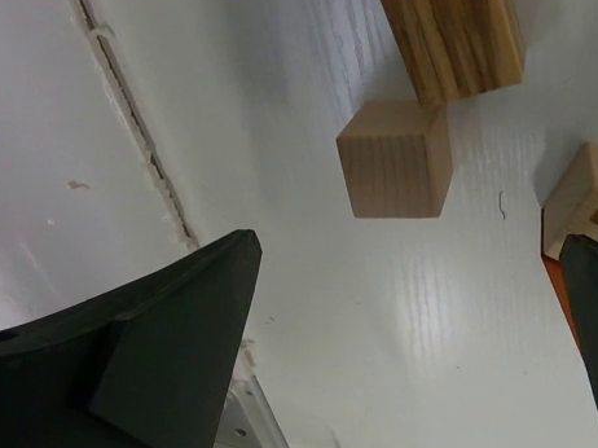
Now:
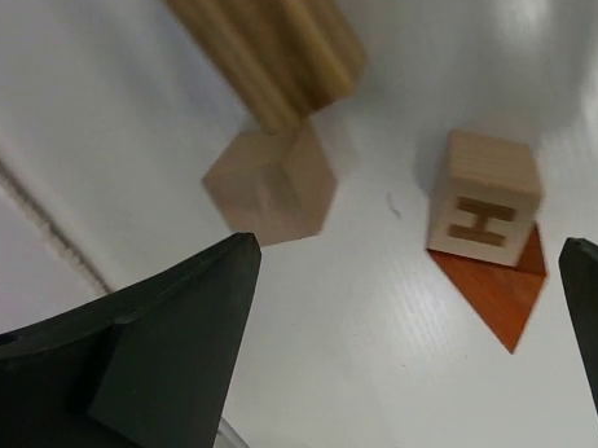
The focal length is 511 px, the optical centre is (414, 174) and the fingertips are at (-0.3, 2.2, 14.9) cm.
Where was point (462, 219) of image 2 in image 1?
[592, 232]
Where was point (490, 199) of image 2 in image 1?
out of view
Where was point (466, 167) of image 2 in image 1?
out of view
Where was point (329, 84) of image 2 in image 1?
[503, 70]
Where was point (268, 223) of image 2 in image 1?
[390, 196]
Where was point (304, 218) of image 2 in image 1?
[429, 198]
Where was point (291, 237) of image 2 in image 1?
[409, 215]
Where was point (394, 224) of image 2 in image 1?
[500, 223]
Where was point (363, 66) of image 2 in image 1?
[524, 61]
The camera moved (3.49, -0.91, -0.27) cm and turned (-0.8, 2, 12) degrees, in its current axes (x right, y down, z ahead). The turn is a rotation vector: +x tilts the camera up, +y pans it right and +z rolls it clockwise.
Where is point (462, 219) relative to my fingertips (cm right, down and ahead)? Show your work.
Match in image 1: (592, 232)
Lens distortion: small
With the camera's turn undone = (592, 232) rotated by (0.8, -2, -12) degrees = (579, 188)
Shift in x = 579 - 462 = 117 px
Pixels from centre = 579 - 414 = 165 px
Depth = (focal length * move right - pixels from centre * move ahead) / shift = (511 * 3.49 - 165 * (-0.27)) / 117 = (1783.39 - (-44.55)) / 117 = 1827.94 / 117 = 15.6 cm
Right of the camera = (x - centre x) * depth / focal length = (462 - 414) * 15.6 / 511 = 1.5 cm
Down from the camera = (y - centre y) * depth / focal length = (219 - 174) * 15.6 / 511 = 1.4 cm
From the fingertips = (right, down, depth) - fingertips = (1.5, 1.4, 15.6) - (-0.3, 2.2, 14.9) = (1.8, -0.8, 0.7) cm
Would closing now pinch that exact spot? maybe
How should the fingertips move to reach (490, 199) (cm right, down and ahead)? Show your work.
Match in image 1: out of view, so can't triangulate
Estimated depth: about 15.1 cm
Right of the camera = (x - centre x) * depth / focal length = (490 - 414) * 15.1 / 511 = 2.2 cm
Down from the camera = (y - centre y) * depth / focal length = (199 - 174) * 15.1 / 511 = 0.7 cm
From the fingertips = (right, down, depth) - fingertips = (2.2, 0.7, 15.1) - (-0.3, 2.2, 14.9) = (2.5, -1.5, 0.2) cm
Would closing now pinch that exact spot? maybe
